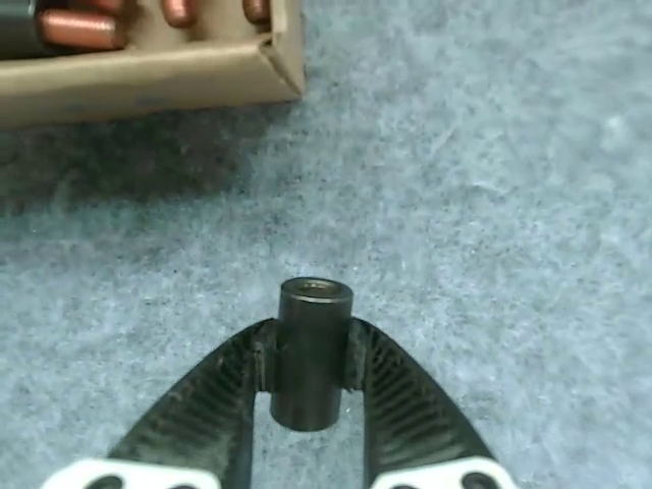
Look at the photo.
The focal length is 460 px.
From the camera's viewpoint, the closer of the surface at (532, 205) and the black sleeve @ (313, 330) is the black sleeve @ (313, 330).
From the camera's viewpoint, the closer of the surface at (207, 124) and the surface at (361, 337) is the surface at (361, 337).
From the camera's viewpoint, the closer of the surface at (582, 413) and the surface at (288, 358) is the surface at (288, 358).
From the lens, the surface at (361, 225) is about 0.149 m away.
From the lens, the surface at (17, 310) is about 0.164 m away.
Taking depth into account, the surface at (288, 358) and the black sleeve @ (313, 330) are 0.010 m apart.
The actual distance between the surface at (361, 225) and the surface at (532, 205) is close to 0.053 m.
